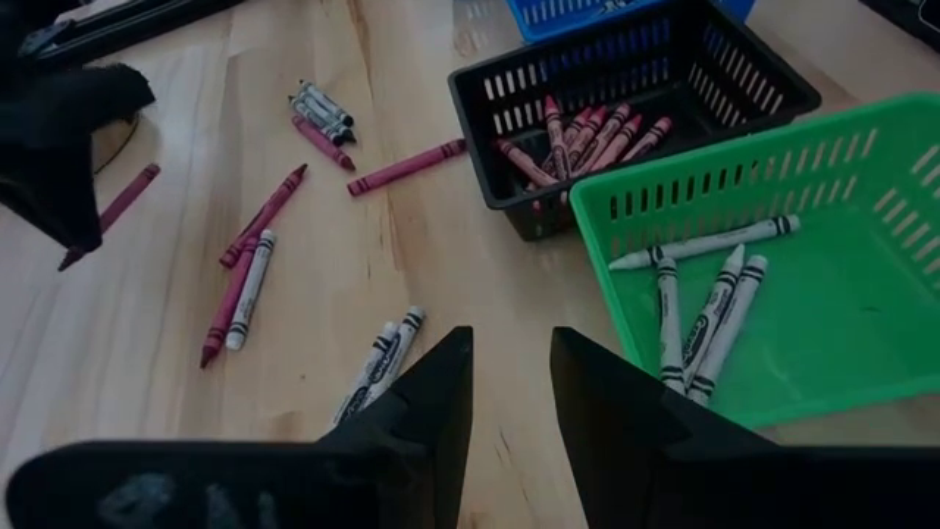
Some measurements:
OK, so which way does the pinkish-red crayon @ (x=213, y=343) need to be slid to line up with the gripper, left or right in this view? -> right
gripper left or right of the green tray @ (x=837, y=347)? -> left
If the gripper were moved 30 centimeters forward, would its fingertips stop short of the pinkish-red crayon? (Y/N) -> N
